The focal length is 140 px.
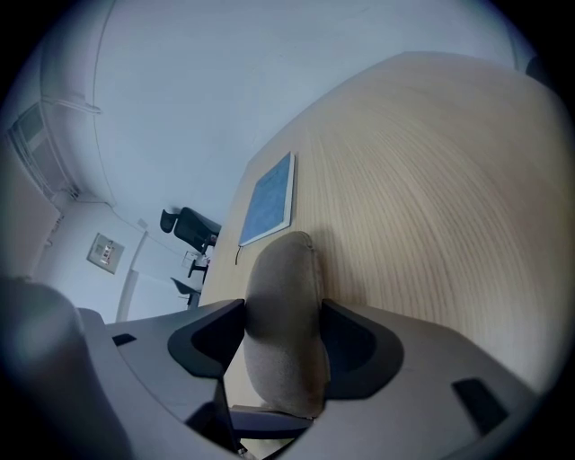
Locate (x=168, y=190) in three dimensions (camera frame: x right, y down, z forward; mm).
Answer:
(-1045, -386, 948)

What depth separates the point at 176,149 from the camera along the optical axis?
63.9 centimetres

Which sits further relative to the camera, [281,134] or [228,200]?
[228,200]

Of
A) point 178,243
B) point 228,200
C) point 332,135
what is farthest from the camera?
point 178,243

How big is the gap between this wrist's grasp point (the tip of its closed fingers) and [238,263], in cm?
19.7

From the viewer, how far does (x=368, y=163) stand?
0.499ft

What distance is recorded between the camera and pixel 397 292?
8.3cm

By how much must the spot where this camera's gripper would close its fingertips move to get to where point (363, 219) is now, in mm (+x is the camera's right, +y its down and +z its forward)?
(88, -68, 25)

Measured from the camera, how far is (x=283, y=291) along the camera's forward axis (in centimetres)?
9.1

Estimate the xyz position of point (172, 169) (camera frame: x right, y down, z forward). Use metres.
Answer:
(-0.841, -0.472, 0.768)

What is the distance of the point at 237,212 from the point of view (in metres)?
0.43

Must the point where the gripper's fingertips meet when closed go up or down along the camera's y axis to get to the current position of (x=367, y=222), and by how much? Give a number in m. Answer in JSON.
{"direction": "up", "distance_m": 0.065}

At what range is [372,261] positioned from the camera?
0.11 metres

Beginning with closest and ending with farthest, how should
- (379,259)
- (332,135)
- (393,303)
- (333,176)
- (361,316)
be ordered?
(361,316) < (393,303) < (379,259) < (333,176) < (332,135)

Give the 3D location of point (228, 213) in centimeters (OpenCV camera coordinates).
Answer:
(-22.8, -7.9, 50.6)

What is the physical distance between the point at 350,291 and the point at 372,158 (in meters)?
0.17

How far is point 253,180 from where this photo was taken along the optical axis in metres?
0.47

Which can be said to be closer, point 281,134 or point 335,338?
point 335,338

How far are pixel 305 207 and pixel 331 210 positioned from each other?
0.162ft

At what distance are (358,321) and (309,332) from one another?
0.04 metres

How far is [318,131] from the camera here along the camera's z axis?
0.29 meters

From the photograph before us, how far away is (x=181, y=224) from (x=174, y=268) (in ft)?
2.68

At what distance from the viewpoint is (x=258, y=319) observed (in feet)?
0.28

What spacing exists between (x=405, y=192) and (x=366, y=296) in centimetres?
10.7

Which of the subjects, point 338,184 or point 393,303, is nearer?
point 393,303

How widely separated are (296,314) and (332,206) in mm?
134

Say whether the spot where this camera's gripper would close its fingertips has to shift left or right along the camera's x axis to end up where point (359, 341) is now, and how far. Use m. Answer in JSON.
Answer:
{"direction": "right", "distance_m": 0.043}
